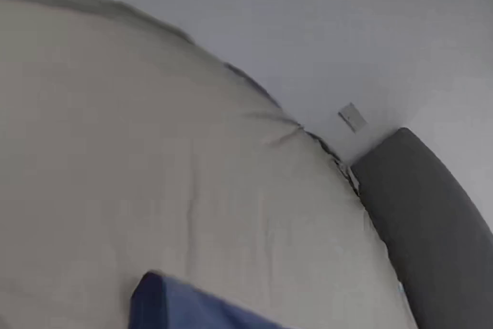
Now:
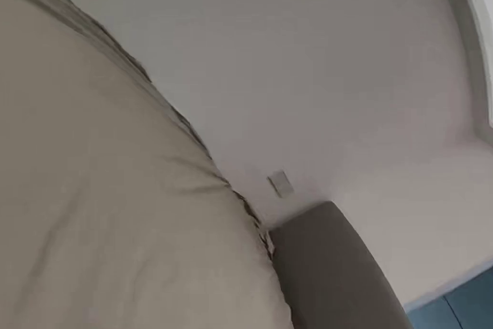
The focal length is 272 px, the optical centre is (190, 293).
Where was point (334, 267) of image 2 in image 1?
[422, 198]
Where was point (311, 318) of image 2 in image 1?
[407, 254]
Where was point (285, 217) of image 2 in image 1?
[363, 150]
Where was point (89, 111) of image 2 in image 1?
[163, 88]
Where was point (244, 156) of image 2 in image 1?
[308, 95]
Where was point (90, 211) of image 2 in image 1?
[209, 187]
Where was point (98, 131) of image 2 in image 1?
[180, 105]
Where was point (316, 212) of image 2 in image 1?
[393, 140]
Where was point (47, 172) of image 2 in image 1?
[158, 159]
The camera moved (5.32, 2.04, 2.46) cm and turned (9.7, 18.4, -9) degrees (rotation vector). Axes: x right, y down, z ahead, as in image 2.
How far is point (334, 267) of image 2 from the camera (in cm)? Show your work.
Match in image 1: (422, 198)
Lens distortion: too large to triangulate
Depth by eye ~ 125.5 cm
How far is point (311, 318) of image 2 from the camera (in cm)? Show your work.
Match in image 1: (407, 254)
Lens distortion: too large to triangulate
Depth by eye ~ 120.2 cm
